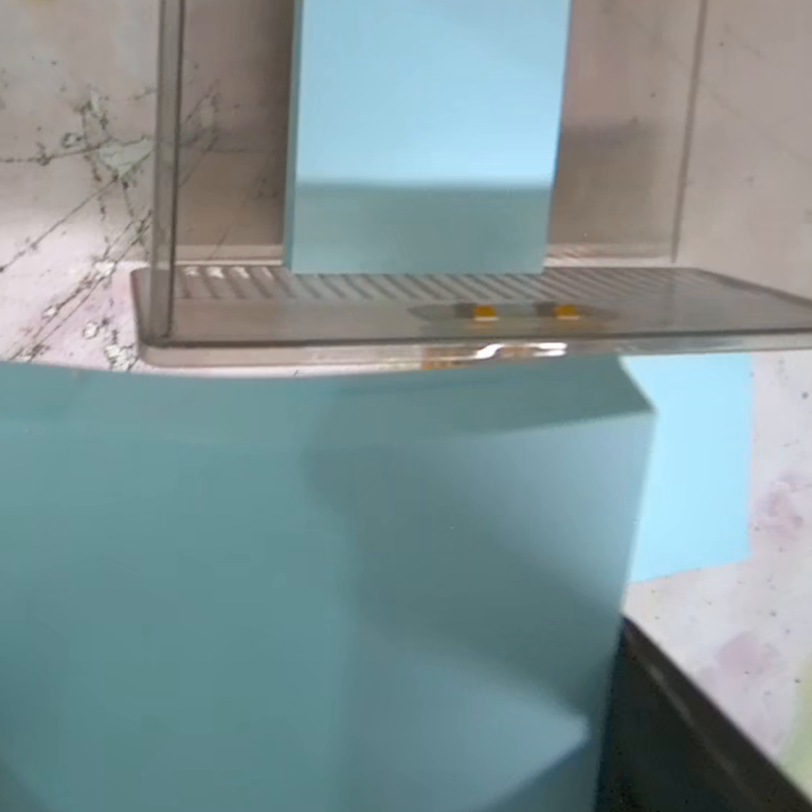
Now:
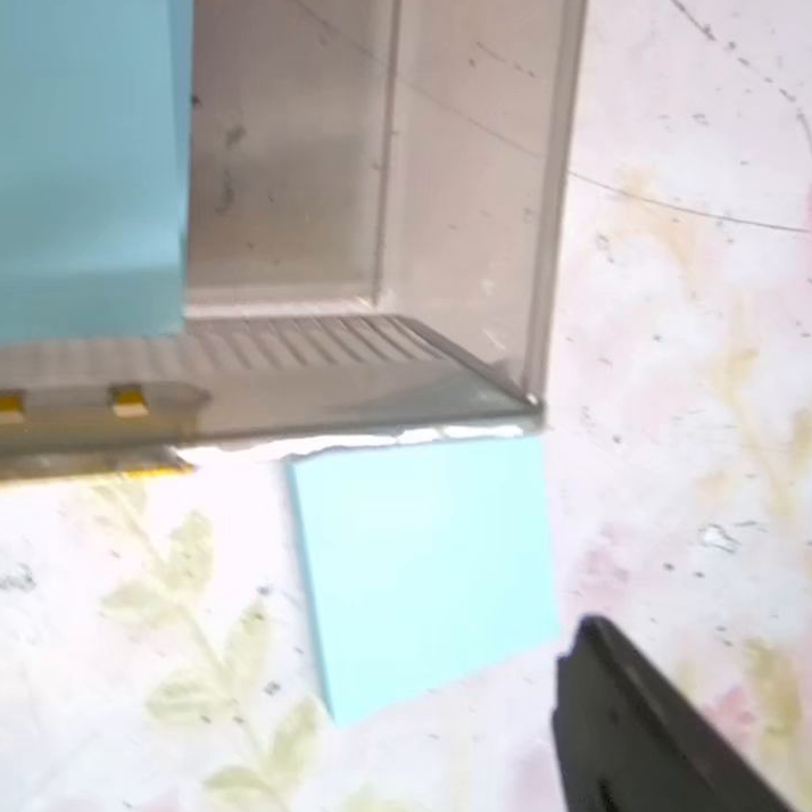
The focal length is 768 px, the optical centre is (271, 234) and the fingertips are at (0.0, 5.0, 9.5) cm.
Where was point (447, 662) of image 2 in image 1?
[655, 563]
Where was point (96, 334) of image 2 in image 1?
[489, 271]
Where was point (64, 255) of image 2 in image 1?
[474, 212]
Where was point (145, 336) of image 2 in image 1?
[525, 274]
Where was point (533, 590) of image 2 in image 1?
[731, 516]
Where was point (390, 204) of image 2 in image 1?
[688, 179]
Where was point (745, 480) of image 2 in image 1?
out of view
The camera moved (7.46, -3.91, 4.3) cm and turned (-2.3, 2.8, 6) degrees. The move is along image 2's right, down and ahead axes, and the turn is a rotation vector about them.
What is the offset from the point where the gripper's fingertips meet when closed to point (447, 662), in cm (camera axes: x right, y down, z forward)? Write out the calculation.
Match in image 1: (655, 563)
Lens distortion: small
Without the rotation = (655, 563) rotated by (2.3, -2.8, -6) degrees = (633, 482)
Disparity in x = 633 − 447 = 186 px
Pixels from centre = 633 − 271 = 362 px
Depth = (focal length × move right − pixels from centre × move ahead) ÷ disparity = (768 × 7.46 − 362 × 4.3) ÷ 186 = (5729.28 − 1556.6) ÷ 186 = 4172.68 ÷ 186 = 22.4 cm
Right of the camera ≈ 5.1 cm
Down from the camera ≈ 11.7 cm
Offset = (right, down, depth) − fingertips = (5.1, 11.7, 22.4) − (0.0, 5.0, 9.5) = (5.1, 6.7, 12.9) cm
If I closed now, would that point be between the fingertips? no
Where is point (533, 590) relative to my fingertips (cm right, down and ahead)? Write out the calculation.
Match in image 1: (731, 516)
Lens distortion: small
Without the rotation = (731, 516) rotated by (2.3, -2.8, -6) degrees = (700, 429)
Disparity in x = 700 − 533 = 167 px
Pixels from centre = 700 − 271 = 429 px
Depth = (focal length × move right − pixels from centre × move ahead) ÷ disparity = (768 × 7.46 − 429 × 4.3) ÷ 167 = (5729.28 − 1844.7) ÷ 167 = 3884.58 ÷ 167 = 23.3 cm
Right of the camera ≈ 8.0 cm
Down from the camera ≈ 10.2 cm
Offset = (right, down, depth) − fingertips = (8.0, 10.2, 23.3) − (0.0, 5.0, 9.5) = (8.0, 5.2, 13.8) cm
If I closed now, would that point be between the fingertips? no
